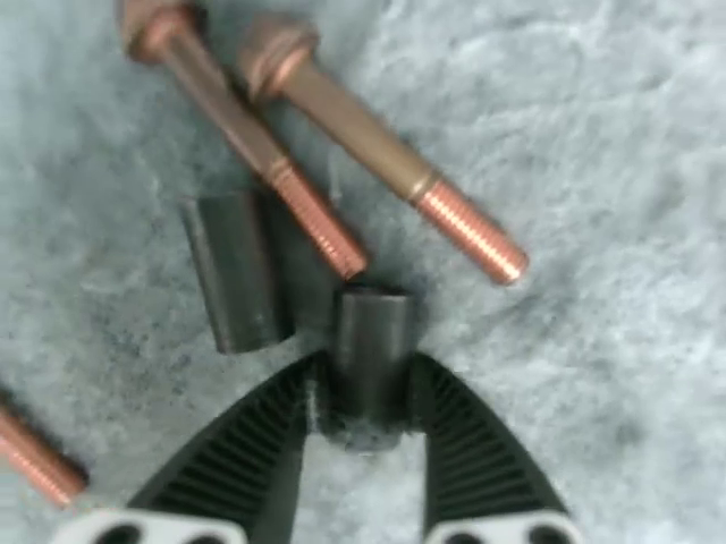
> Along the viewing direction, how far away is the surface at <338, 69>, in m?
0.108 meters.
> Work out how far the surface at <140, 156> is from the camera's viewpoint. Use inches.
4.3 inches.
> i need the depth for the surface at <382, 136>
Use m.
0.104 meters.
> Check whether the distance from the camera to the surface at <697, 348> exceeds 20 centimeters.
No.
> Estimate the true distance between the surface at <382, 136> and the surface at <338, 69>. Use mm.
18 millimeters.
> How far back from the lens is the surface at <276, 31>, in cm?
10.1 centimeters.
